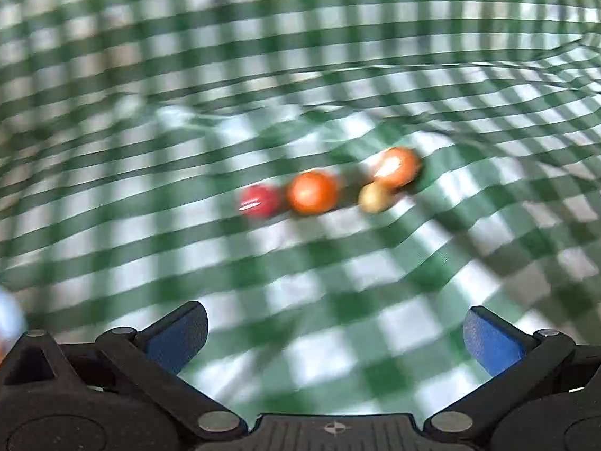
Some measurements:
Question: Exceeds 60mm in width: the orange-red fruit at pixel x=312, y=192?
a. Yes b. No
Answer: b

Question: Let me check the distance from the small yellow-green fruit at pixel x=374, y=199 to the orange-red fruit at pixel x=312, y=192.
a. 33mm b. 52mm c. 126mm d. 81mm
Answer: b

